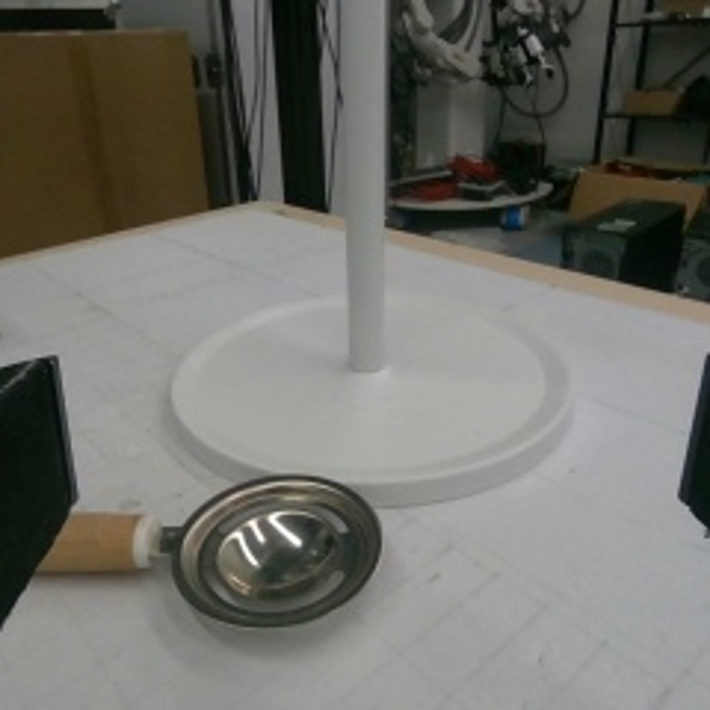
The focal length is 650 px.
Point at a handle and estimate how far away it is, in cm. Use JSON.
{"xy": [105, 539], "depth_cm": 22.2}
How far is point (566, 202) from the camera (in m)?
2.993
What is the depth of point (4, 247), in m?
1.836
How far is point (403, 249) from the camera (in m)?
0.574
